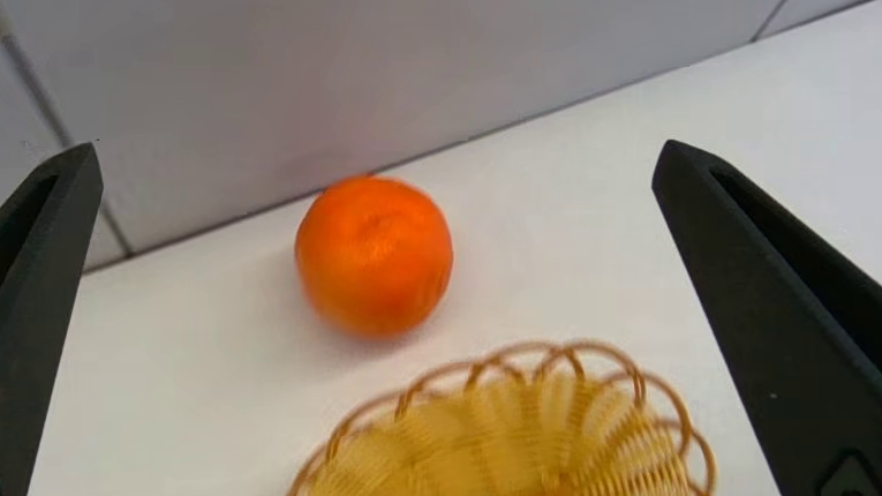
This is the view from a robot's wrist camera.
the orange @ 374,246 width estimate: 3 in
